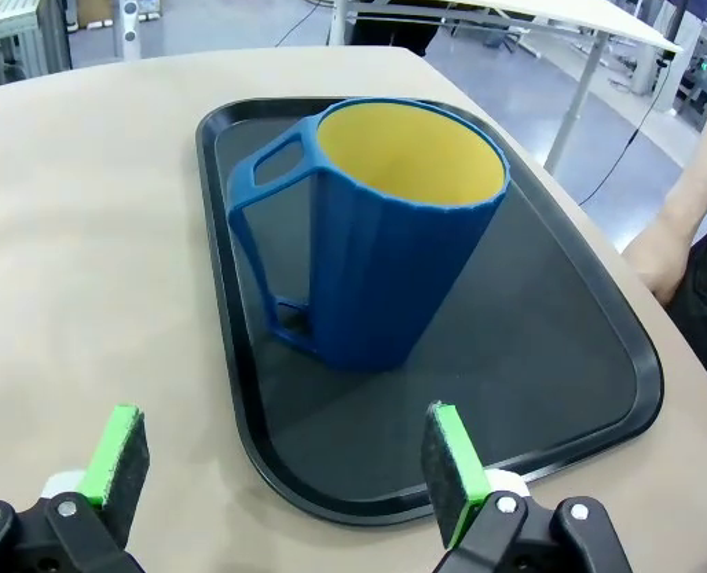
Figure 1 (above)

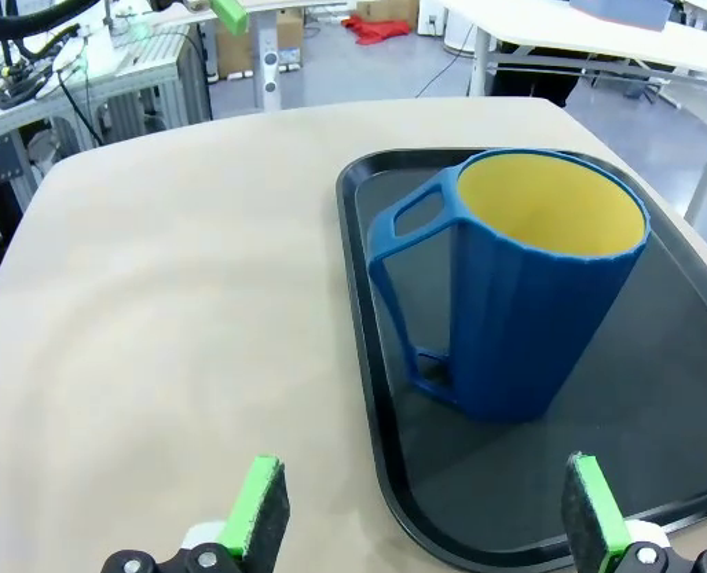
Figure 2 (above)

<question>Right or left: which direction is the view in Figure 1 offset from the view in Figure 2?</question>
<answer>right</answer>
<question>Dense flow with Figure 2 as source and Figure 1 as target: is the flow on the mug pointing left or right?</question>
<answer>left</answer>
